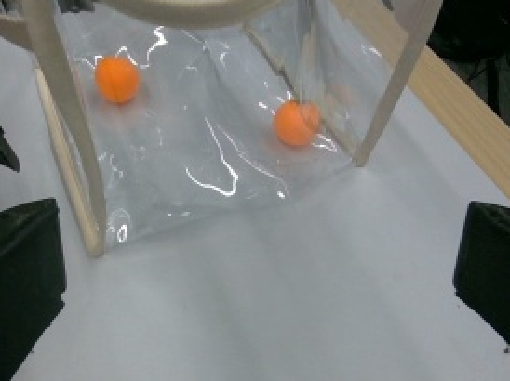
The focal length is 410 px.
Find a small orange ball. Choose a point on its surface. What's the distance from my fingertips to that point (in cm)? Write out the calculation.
Where the fingertips would meet: pixel (256, 212), depth ≈ 11.2 cm
Small orange ball: pixel (116, 75), depth ≈ 34.5 cm
Ahead = object depth − fingertip depth = 34.5 − 11.2 = 23.3 cm
Right of the fingertips ≈ -10.1 cm
Down from the fingertips ≈ -10.4 cm
Total distance = √(ahead² + right² + down²) = √(23.3² + (-10.1)² + (-10.4)²) = 27.4 cm
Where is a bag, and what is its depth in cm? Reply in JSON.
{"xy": [220, 91], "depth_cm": 38.7}
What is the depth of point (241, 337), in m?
0.270
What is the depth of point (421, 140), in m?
0.383
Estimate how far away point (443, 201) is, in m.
0.346
